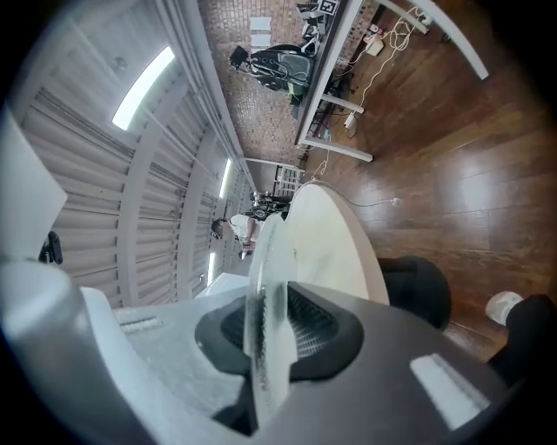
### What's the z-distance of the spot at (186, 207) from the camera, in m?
The spot at (186, 207) lies at roughly 2.465 m from the camera.

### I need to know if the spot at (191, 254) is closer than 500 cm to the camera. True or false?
true

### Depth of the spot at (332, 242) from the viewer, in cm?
The distance between the lens and the spot at (332, 242) is 17.0 cm.

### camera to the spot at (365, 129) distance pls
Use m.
The camera sees the spot at (365, 129) at a depth of 1.039 m.

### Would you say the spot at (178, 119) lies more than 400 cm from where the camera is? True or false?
false

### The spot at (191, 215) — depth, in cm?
The spot at (191, 215) appears at a camera distance of 248.0 cm.

